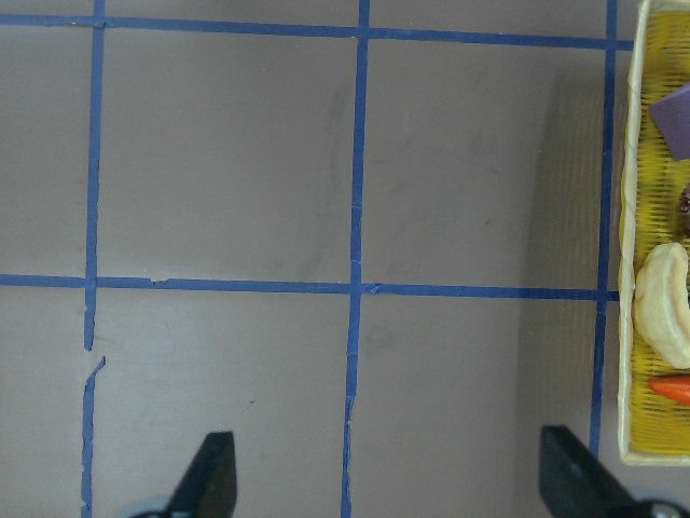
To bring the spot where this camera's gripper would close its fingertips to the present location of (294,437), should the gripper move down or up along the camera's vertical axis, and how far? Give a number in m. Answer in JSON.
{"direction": "down", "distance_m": 0.108}

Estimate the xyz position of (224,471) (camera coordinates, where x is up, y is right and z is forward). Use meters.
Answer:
(-0.056, -0.032, 0.133)

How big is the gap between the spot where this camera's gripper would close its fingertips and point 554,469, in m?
0.051

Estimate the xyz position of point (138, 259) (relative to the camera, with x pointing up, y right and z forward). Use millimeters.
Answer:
(1, -192, 461)

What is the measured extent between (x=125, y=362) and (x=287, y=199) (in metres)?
0.212

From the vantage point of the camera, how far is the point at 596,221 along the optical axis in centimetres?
47.4

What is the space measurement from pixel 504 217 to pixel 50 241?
42.1 cm

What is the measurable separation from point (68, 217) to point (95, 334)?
0.110 m

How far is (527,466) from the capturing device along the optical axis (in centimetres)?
47.7

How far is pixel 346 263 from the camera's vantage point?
46.8 cm

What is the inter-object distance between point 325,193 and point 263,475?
0.885 feet

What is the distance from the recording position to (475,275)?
0.472 meters

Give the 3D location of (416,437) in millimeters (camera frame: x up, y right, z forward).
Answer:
(-167, 66, 473)

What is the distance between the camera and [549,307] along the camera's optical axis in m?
0.475

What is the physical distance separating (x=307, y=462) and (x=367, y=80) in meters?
0.361

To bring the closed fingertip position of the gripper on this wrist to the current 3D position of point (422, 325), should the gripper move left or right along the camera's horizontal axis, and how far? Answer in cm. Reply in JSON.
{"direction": "right", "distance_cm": 5.9}

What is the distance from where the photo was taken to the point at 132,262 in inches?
18.15

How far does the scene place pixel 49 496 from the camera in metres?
0.462

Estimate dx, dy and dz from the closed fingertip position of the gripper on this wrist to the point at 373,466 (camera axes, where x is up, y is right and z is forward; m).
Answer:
(-0.137, 0.013, 0.312)

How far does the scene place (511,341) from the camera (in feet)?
1.556

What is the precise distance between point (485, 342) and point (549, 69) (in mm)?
264

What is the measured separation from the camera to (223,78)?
18.11 inches
